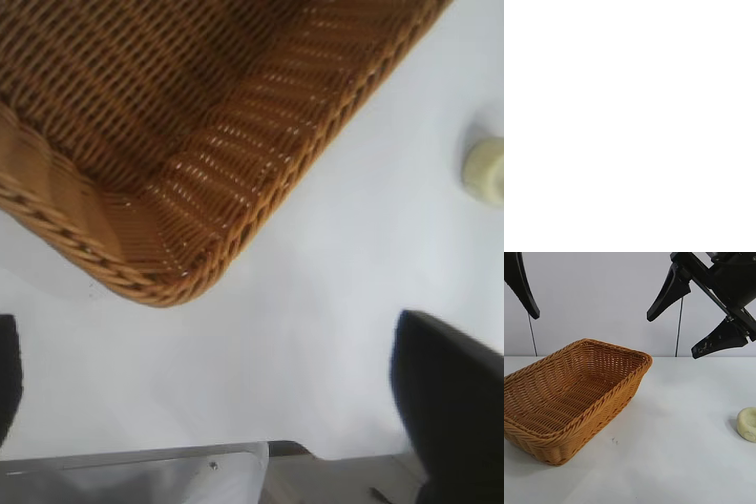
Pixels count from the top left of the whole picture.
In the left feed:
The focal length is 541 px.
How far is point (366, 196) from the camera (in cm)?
43.1
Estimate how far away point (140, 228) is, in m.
0.30
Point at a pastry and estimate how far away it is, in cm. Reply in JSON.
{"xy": [501, 171], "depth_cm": 45.3}
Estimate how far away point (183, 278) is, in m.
0.26
